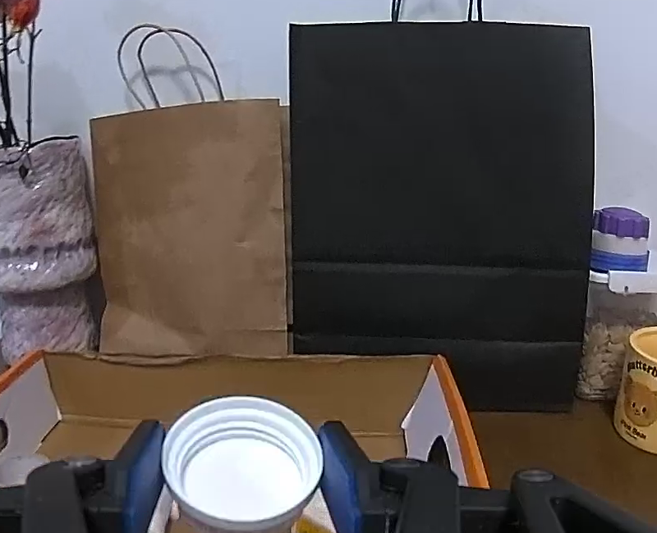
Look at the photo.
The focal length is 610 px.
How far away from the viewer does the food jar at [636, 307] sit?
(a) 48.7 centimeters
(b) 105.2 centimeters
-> a
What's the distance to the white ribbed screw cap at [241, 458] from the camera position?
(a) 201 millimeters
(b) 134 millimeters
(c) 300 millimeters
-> b
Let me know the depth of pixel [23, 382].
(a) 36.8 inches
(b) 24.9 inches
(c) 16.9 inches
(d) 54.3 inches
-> c
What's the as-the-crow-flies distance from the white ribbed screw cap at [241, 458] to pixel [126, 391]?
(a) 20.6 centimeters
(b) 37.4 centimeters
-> b
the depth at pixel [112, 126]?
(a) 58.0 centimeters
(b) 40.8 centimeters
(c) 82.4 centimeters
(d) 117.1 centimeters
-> a
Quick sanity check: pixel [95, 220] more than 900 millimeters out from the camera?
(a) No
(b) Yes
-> a
